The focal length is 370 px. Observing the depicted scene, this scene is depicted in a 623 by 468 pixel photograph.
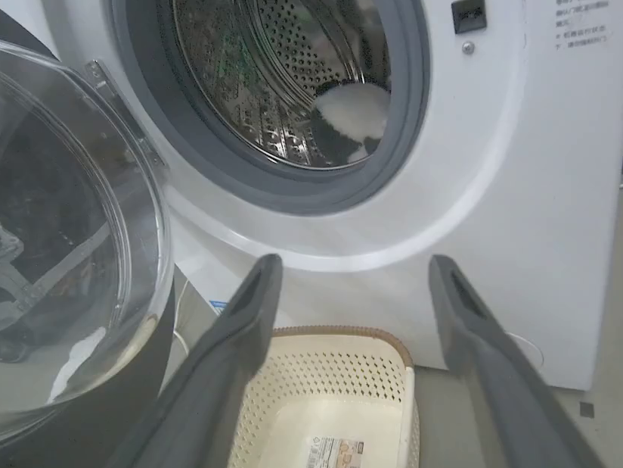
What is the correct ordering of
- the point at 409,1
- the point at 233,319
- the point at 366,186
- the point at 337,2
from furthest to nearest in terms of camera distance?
the point at 337,2 → the point at 366,186 → the point at 409,1 → the point at 233,319

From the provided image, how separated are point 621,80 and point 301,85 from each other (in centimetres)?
50.0

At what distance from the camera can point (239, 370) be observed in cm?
8.0

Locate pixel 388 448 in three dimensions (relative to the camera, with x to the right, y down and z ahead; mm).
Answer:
(107, 299, 498)

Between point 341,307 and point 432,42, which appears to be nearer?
point 432,42

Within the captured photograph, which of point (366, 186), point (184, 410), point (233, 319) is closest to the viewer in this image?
point (184, 410)

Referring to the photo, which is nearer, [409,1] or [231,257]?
[409,1]

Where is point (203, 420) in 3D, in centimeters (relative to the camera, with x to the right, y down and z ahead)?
(-1.9, 3.2, 6.5)

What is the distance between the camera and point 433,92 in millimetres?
302

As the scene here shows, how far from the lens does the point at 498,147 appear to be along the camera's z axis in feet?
0.961

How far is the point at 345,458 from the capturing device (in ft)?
1.683

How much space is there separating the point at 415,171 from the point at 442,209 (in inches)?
1.90

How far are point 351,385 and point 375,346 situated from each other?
11.2 centimetres

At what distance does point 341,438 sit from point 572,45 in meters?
0.543

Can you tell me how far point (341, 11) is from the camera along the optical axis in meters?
0.646

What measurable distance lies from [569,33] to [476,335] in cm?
23.9

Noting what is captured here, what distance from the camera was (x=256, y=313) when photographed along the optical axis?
0.294 ft

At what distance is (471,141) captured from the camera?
1.021ft

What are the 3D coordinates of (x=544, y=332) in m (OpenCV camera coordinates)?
(0.263, 0.111, 0.391)

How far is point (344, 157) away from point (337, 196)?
191mm

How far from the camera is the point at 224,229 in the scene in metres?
0.551

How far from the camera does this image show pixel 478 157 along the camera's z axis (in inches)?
12.41

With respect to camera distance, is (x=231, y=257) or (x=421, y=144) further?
(x=231, y=257)
